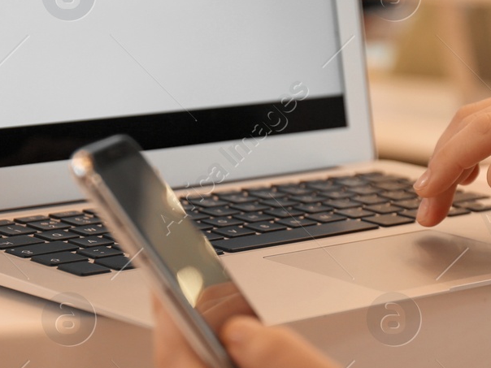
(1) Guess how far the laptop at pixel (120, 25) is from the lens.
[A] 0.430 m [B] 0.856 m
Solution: [B]
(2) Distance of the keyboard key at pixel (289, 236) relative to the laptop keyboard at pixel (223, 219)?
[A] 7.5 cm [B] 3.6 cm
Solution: [B]
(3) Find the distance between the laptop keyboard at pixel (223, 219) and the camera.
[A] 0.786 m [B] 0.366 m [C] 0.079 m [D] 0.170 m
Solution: [A]
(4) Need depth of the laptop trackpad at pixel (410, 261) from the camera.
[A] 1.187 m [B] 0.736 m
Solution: [B]
